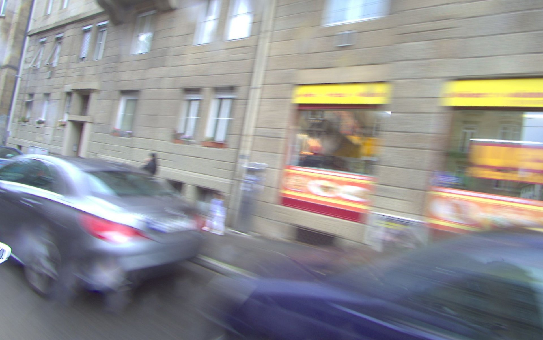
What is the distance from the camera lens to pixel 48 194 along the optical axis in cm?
314

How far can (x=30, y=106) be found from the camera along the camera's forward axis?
16723 mm

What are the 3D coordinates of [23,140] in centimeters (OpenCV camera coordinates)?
(-1437, -205, 1605)

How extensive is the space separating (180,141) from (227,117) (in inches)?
71.0

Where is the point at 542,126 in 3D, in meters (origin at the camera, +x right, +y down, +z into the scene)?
(7.13, -1.31, 7.37)

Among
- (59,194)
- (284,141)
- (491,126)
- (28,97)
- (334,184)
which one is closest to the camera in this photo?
(59,194)

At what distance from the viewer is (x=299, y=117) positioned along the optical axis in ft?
24.9

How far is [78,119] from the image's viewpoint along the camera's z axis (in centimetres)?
1246

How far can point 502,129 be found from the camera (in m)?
8.10

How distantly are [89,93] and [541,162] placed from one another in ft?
51.0

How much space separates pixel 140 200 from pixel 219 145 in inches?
205

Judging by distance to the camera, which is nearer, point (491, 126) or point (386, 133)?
point (386, 133)

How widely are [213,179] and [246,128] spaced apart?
1.77 metres

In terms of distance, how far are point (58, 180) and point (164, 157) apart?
6.44 m

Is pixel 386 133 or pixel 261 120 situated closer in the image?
pixel 386 133

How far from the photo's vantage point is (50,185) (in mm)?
3216

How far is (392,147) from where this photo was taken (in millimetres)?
5756

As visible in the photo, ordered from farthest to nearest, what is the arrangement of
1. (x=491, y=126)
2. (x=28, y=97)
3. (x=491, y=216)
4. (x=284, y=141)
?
(x=28, y=97)
(x=491, y=126)
(x=284, y=141)
(x=491, y=216)

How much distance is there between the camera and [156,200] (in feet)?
10.8

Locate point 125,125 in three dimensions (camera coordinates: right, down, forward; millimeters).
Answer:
(-6248, -2112, 11856)

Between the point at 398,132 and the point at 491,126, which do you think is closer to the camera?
the point at 398,132

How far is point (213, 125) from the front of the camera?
29.2ft

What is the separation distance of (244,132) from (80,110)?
10068 millimetres
